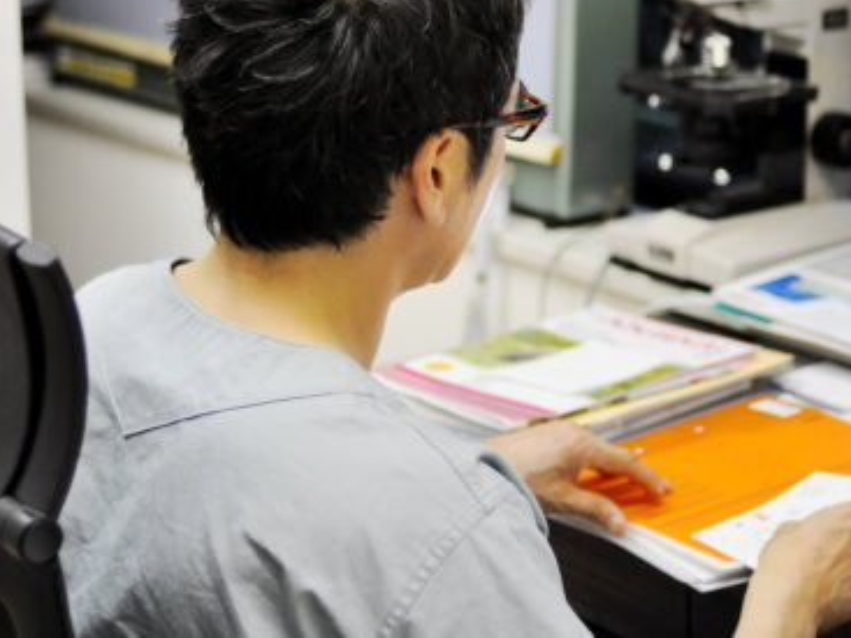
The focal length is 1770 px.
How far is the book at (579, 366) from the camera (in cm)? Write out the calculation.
Endpoints: (378, 376), (782, 361)
Actual span ≈ 41.6 cm
Span in the image = √((782 − 378)² + (376 − 361)²) = 404 px
Depth = focal length × actual span ÷ span in the image = 1770 × 41.6 ÷ 404 = 182.3 cm
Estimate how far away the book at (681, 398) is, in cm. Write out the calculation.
Endpoints: (591, 429), (791, 354)
Actual span ≈ 21.4 cm
Span in the image = √((791 − 591)² + (429 − 354)²) = 214 px
Depth = focal length × actual span ÷ span in the image = 1770 × 21.4 ÷ 214 = 177.0 cm
